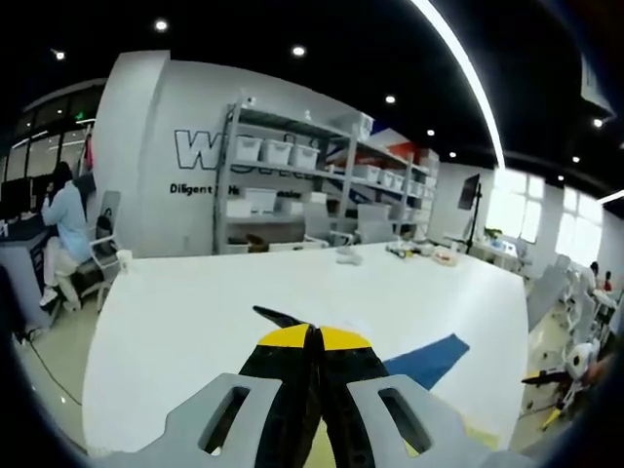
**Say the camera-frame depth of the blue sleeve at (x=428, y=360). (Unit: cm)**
39.5 cm

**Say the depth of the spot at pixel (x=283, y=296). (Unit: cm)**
64.4 cm

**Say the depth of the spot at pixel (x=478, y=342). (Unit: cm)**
43.6 cm

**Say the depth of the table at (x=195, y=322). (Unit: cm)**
43.1 cm

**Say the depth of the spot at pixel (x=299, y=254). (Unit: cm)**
105.7 cm

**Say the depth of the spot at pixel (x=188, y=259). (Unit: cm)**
75.6 cm

